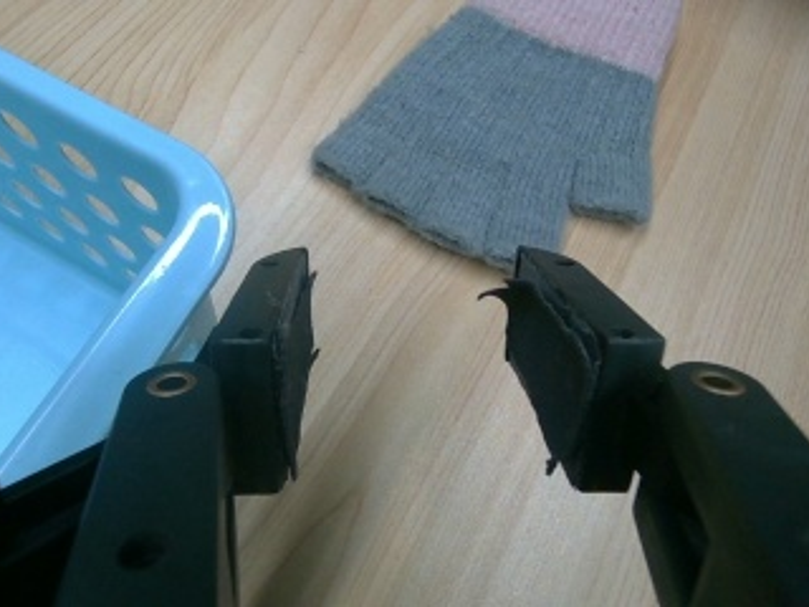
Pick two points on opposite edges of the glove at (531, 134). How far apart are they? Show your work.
Physical span ≈ 12.6 cm
Edges: (334, 134), (650, 134)
Apparent span = 650 - 334 = 316 px
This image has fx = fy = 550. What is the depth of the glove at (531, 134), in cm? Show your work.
Depth = focal length · physical span / apparent span = 550 · 12.6 / 316 = 21.9 cm
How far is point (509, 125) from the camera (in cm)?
21.4
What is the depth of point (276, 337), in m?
0.079
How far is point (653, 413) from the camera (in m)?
0.076
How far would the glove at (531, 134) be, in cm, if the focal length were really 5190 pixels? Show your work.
Depth = focal length · physical span / apparent span = 5190 · 12.6 / 316 = 206.9 cm
